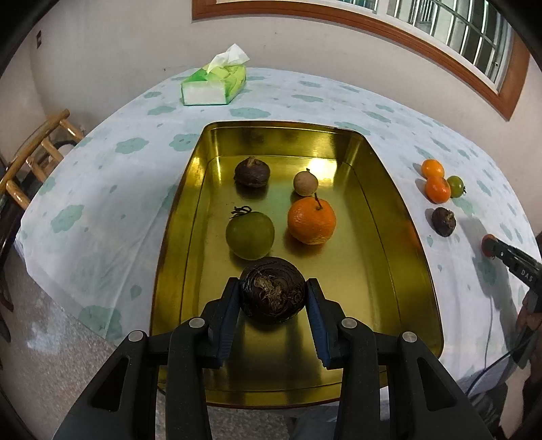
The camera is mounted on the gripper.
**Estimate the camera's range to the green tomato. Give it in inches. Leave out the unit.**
5.6

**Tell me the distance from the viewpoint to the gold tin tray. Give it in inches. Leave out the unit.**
6.4

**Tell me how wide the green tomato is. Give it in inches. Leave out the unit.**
1.4

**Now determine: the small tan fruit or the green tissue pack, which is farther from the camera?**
green tissue pack

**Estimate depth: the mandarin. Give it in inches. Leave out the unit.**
6.0

